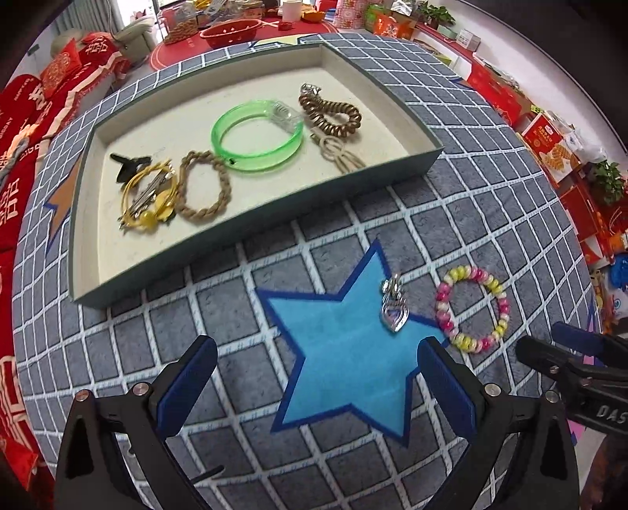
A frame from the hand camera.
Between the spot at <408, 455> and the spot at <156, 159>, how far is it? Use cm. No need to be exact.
31 cm
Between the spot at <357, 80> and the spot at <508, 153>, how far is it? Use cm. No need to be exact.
21 cm
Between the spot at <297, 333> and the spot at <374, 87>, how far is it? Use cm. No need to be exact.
22 cm
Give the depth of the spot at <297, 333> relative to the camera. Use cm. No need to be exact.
14 cm
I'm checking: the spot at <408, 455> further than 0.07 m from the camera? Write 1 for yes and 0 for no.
1
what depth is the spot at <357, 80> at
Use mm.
190 mm
